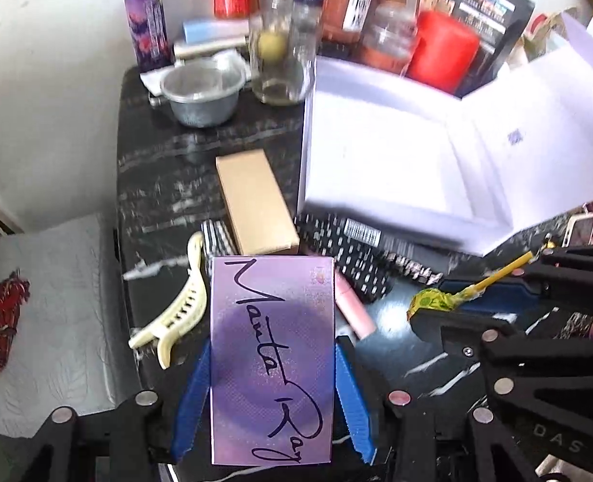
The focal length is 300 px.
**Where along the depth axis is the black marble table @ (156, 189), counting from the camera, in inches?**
10.7 inches

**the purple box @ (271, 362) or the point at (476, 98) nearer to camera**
the purple box @ (271, 362)

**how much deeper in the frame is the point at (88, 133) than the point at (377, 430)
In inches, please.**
15.5 inches

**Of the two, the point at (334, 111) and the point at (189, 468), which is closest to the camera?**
the point at (189, 468)

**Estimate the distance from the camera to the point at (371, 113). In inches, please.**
14.5 inches

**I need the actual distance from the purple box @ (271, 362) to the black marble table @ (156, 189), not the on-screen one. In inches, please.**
9.2 inches

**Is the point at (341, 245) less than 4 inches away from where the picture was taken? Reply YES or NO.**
NO

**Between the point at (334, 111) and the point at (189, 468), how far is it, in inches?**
16.2 inches

